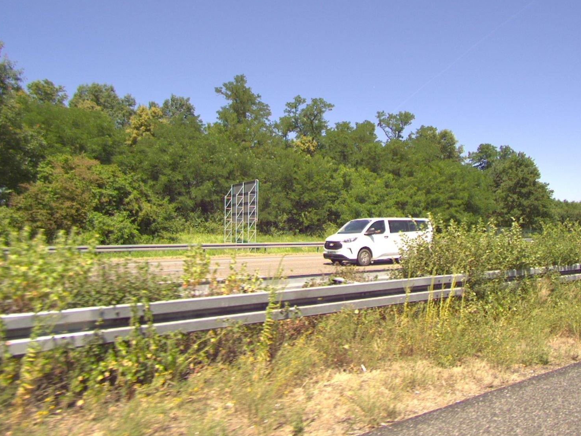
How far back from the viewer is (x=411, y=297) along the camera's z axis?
4.95 m

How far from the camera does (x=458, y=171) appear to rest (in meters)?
48.7

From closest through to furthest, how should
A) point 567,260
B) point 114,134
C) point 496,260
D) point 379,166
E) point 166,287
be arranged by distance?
point 166,287 < point 496,260 < point 567,260 < point 114,134 < point 379,166

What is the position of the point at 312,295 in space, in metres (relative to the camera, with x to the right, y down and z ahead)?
(0.24, 0.80, 4.21)

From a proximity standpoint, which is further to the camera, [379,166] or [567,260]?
[379,166]

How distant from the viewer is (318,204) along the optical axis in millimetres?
38911

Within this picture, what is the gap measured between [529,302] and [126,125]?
4229cm

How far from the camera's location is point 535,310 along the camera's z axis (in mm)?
5511

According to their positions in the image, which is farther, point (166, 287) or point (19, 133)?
point (19, 133)

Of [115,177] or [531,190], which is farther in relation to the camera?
[531,190]

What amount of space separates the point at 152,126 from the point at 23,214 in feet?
60.1

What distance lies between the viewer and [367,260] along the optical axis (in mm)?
17048

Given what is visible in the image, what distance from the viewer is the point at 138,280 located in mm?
3553

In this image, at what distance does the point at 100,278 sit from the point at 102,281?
0.11 metres

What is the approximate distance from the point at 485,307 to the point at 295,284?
8.02 ft

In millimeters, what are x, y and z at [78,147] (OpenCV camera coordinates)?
(-16681, -5314, 30387)

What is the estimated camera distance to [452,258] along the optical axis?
5.74 m

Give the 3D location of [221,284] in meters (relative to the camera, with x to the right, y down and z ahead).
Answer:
(-0.71, 0.65, 3.96)

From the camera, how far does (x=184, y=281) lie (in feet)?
12.3

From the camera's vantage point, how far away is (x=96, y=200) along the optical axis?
2377cm

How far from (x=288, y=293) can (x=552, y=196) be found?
6912 centimetres

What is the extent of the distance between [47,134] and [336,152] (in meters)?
40.0

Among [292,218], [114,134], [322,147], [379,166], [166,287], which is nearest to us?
[166,287]
